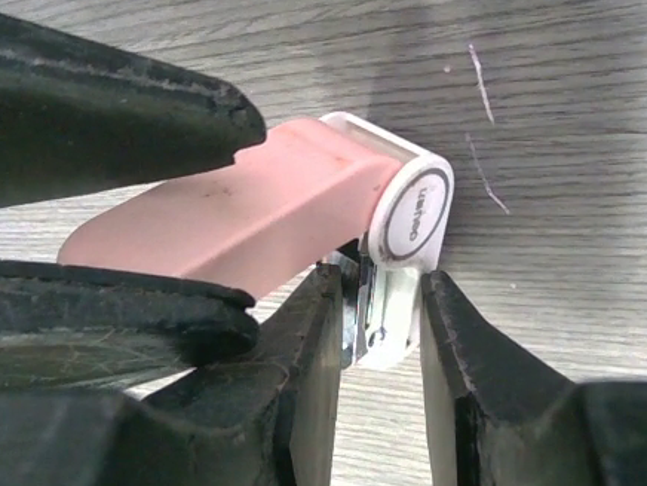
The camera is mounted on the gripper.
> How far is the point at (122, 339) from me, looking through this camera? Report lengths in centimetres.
Roughly 7.9 cm from the viewpoint.
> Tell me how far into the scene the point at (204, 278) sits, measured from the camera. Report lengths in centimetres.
Close to 9.6 cm.
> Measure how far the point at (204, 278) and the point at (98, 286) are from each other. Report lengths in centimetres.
roughly 2.2 cm
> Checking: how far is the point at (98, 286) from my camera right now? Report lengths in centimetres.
Roughly 7.6 cm.
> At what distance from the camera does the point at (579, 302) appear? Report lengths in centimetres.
Estimated at 14.3 cm.
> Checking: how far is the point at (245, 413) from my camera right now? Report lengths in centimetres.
Maybe 7.0 cm.
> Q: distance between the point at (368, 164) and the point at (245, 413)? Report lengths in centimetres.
I get 5.7 cm.
